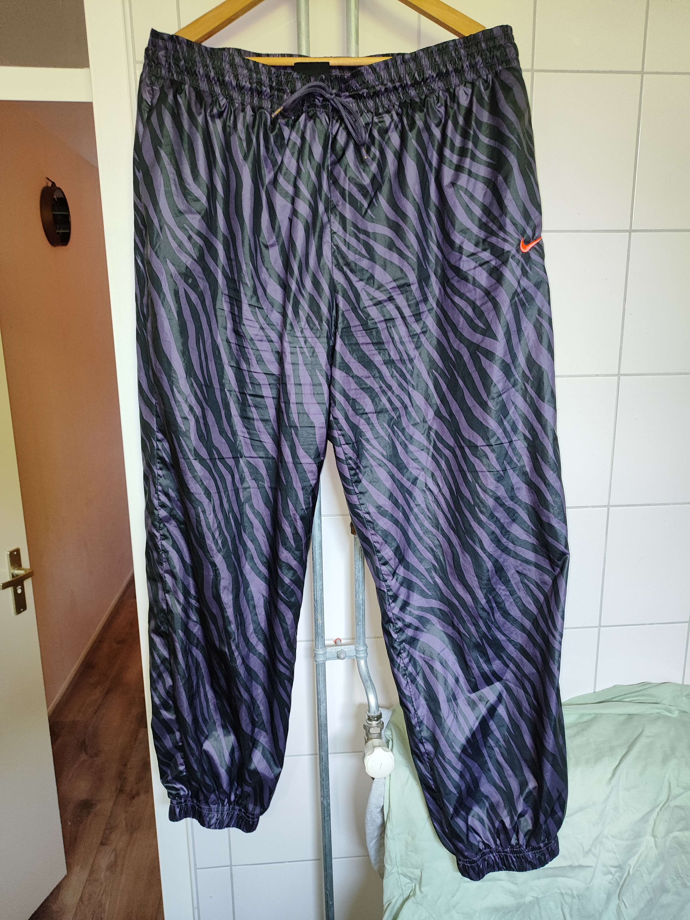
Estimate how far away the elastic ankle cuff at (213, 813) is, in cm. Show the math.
Endpoints: (168, 810), (258, 819)
True size ≈ 13.6 cm
Size in the image = √((258 − 168)² + (819 − 810)²) = 90 px
Focal length ≈ 640 px
Distance = focal length × true size / size in the image = 640 × 13.6 / 90 = 96.7 cm
